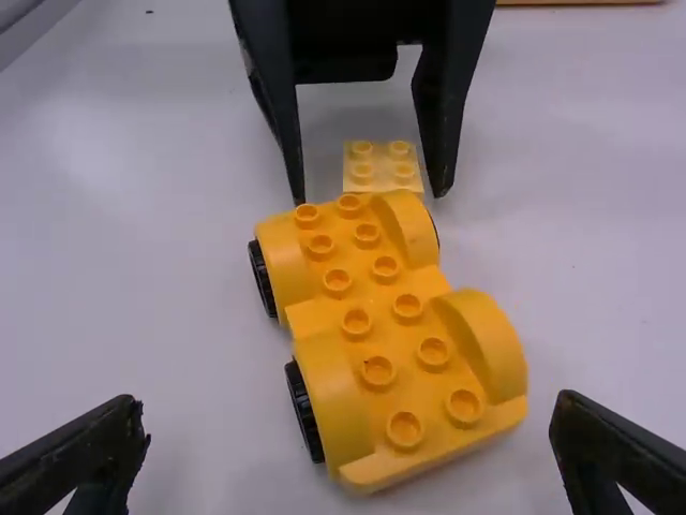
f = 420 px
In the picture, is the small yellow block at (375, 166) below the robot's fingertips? no
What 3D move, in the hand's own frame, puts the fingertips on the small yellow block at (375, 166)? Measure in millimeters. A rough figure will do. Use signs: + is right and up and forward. (+12, +32, +103)
